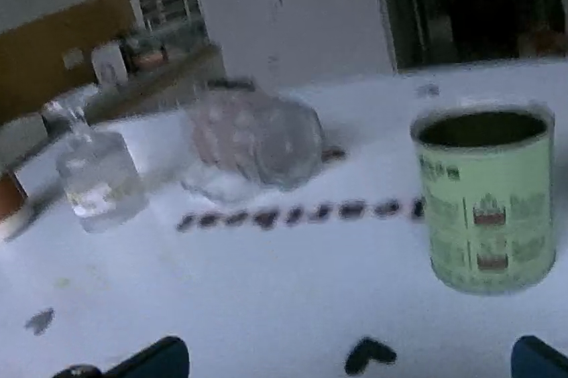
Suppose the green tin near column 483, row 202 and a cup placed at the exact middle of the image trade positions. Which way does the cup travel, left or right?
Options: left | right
right
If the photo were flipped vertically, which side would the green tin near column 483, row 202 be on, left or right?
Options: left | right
right
